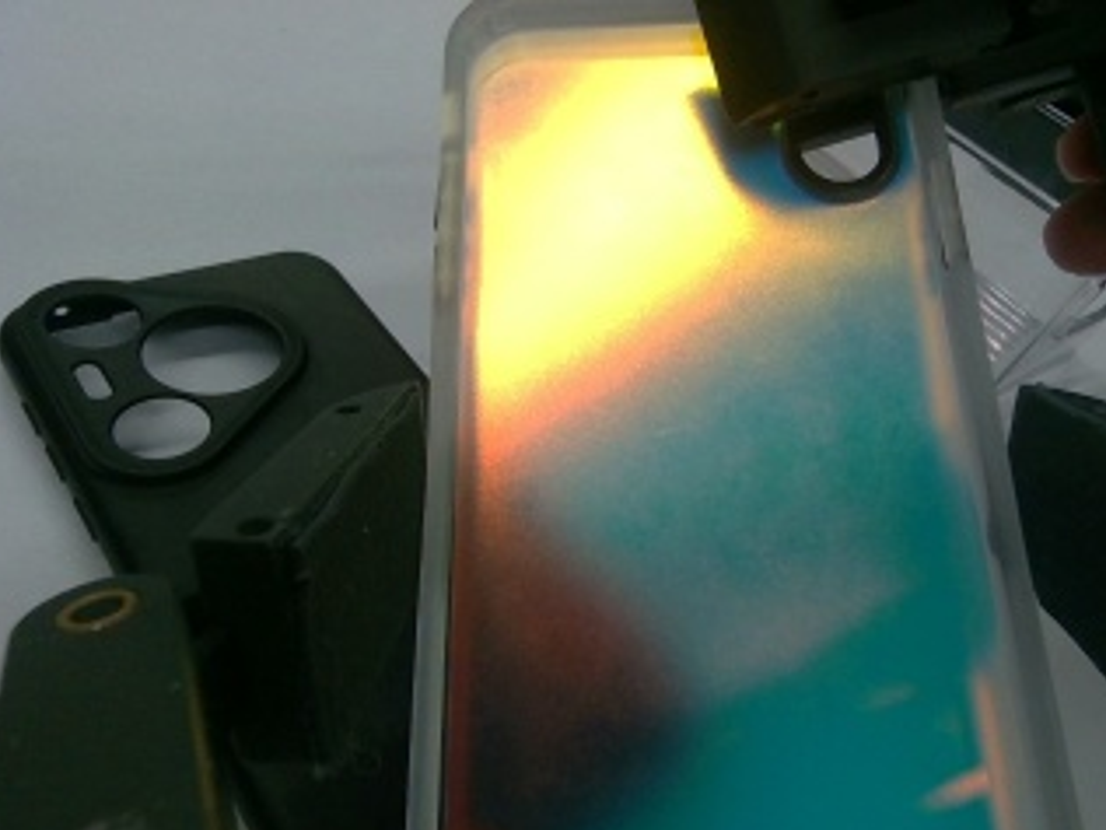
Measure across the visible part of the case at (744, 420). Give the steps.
True size ≈ 6.6 cm
Opposite edges: (435, 420), (995, 420)
Size in the image = 995 - 435 = 560 px
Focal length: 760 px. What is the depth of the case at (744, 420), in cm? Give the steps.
Depth = focal length × true size / size in the image = 760 × 6.6 / 560 = 9.0 cm
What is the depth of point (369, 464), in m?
0.08
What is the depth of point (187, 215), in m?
0.22
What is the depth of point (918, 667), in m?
0.08
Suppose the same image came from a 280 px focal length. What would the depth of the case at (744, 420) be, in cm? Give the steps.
Depth = focal length × true size / size in the image = 280 × 6.6 / 560 = 3.3 cm
